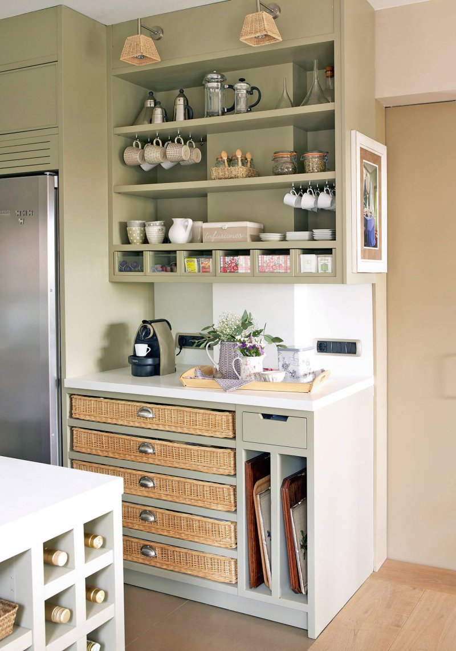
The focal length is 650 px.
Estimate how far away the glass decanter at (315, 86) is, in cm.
284.6
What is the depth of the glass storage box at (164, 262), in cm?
325.0
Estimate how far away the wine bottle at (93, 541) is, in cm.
180.6
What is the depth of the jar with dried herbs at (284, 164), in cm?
290.6
